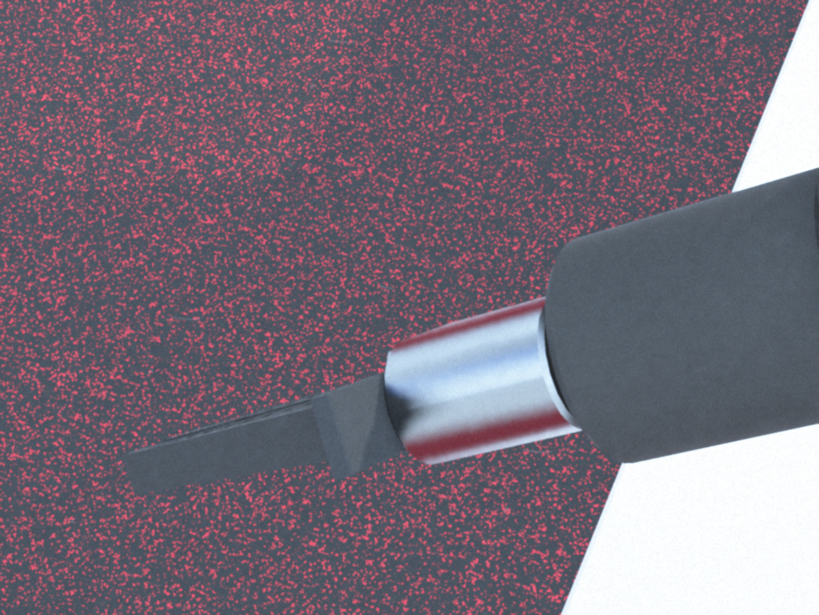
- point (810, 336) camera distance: 36.5 cm
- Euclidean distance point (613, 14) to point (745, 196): 121.1 cm
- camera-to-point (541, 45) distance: 155.1 cm
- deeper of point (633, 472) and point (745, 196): point (633, 472)
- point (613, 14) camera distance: 156.6 cm
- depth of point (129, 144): 150.9 cm
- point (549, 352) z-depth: 39.9 cm
